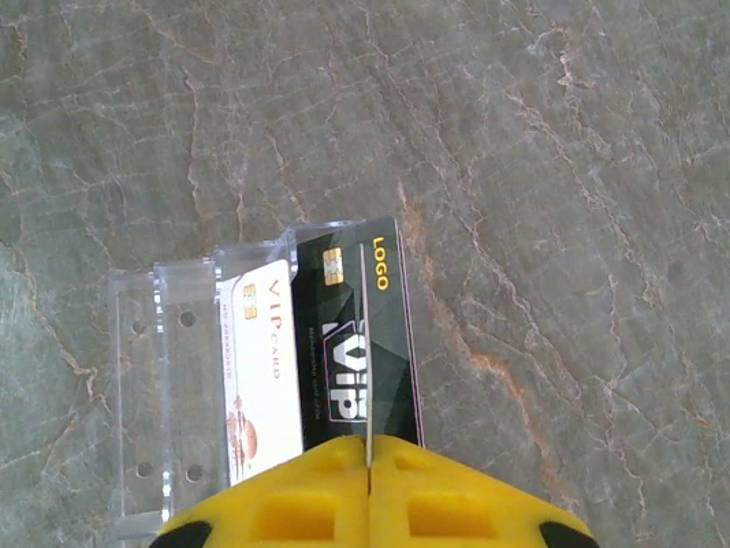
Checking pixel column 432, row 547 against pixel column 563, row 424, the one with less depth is pixel column 432, row 547.
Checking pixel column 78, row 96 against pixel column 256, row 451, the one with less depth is pixel column 256, row 451.
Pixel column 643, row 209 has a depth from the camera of twenty-nine centimetres.
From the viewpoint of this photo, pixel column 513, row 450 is twenty-six centimetres away.
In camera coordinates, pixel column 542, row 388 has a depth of twenty-six centimetres.
